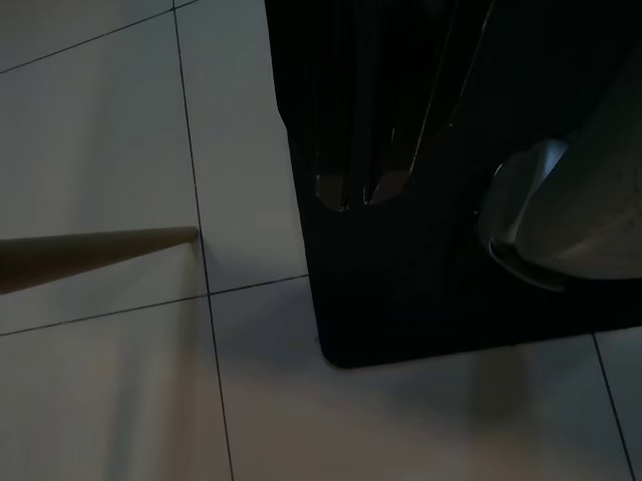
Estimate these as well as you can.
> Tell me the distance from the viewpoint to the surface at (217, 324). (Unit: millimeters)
about 626 mm
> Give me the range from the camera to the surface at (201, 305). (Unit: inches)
about 25.0 in
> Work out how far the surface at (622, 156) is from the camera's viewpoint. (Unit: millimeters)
about 143 mm
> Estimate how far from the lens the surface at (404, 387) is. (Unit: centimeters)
about 55.6 cm
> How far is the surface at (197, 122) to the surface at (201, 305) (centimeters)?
about 31.1 cm
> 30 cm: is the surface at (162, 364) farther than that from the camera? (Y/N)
Y
